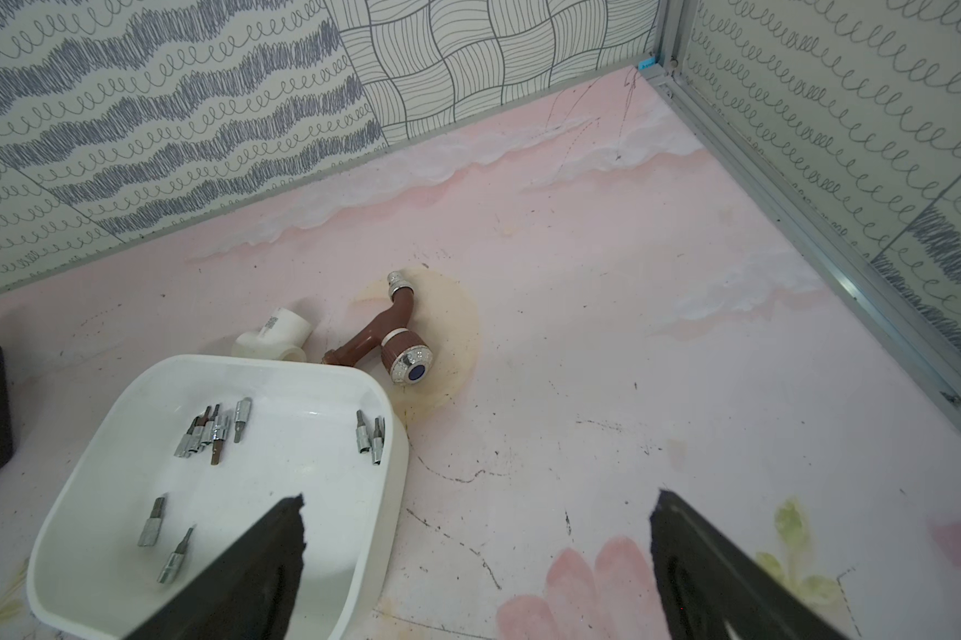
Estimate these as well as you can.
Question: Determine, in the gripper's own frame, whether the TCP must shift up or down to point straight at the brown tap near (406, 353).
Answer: In the gripper frame, the vertical direction toward the brown tap near (406, 353) is down.

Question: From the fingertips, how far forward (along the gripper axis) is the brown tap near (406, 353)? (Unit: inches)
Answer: Roughly 7.2 in ahead of the tips.

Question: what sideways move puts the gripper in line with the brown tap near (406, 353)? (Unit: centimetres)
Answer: 5.5 cm left to line up with the brown tap near (406, 353).

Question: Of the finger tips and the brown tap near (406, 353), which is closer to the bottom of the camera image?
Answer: The finger tips are closer to the bottom edge than the brown tap near (406, 353).

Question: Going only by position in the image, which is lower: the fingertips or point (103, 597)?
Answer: In the image, point (103, 597) appears lower than the fingertips.

